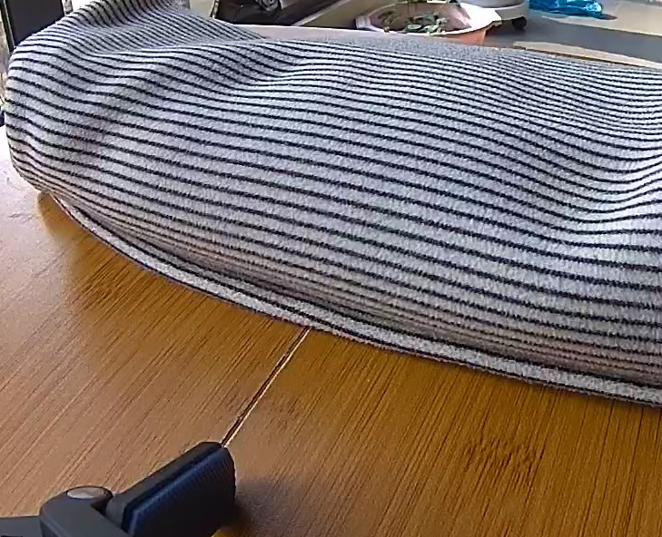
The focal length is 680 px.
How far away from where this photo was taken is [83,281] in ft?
0.76

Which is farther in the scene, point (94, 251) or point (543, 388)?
point (94, 251)

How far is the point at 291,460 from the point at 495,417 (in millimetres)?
52

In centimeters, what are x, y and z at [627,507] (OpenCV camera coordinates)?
(6.5, 5.4, 13.6)

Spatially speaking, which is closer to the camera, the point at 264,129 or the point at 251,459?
the point at 251,459

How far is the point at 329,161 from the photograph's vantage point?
0.568ft

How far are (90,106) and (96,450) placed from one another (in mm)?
109

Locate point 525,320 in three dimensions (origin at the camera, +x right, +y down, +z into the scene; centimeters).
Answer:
(4.3, 1.2, 14.7)

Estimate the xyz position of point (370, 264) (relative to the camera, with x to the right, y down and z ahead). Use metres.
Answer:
(0.010, -0.001, 0.166)

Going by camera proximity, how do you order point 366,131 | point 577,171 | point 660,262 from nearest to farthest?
point 660,262 → point 577,171 → point 366,131

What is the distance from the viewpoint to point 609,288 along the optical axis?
13.4 cm

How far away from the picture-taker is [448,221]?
0.509 feet

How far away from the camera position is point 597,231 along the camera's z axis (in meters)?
0.14

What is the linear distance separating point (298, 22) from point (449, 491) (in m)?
1.53

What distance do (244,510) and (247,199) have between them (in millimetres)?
81

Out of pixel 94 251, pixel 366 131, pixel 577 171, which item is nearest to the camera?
pixel 577 171

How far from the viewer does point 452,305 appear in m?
0.16

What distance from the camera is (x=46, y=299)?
22.5 cm

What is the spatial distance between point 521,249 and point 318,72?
0.290ft

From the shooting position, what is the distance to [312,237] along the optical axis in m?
0.17

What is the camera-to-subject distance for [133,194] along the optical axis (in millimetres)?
203
